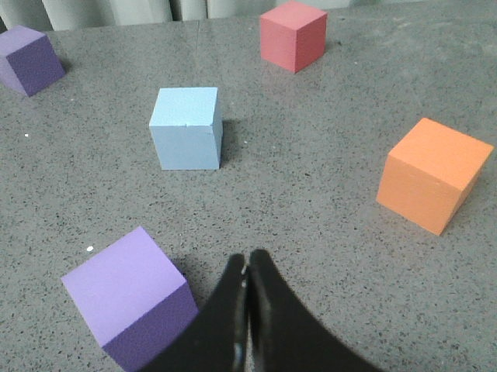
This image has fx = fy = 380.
Input: Would turning the camera to the left make the orange cube at (432, 170) drift toward the edge of the frame?
Output: yes
Input: Pulling the orange cube at (432, 170) to centre it in the picture: is the leading edge its left or right side?
Output: left
Input: Which direction, left or right, is a sideways-moving arm going if it passes over the purple cube at (133, 300) before the pink cube at (292, 27)?
Output: right
Input: Someone ordered these by distance from the lens, farthest first: the purple cube at (133, 300), then the pink cube at (292, 27). Is that wrong or correct?
Output: wrong
Input: Is the x-value of the purple cube at (133, 300) larger than that of the pink cube at (292, 27) in the image?
Output: no
Input: A robot must reject the incorrect claim about distance to the camera. Which does it reject: the pink cube at (292, 27) is nearer or the purple cube at (133, 300) is nearer?
Output: the pink cube is nearer
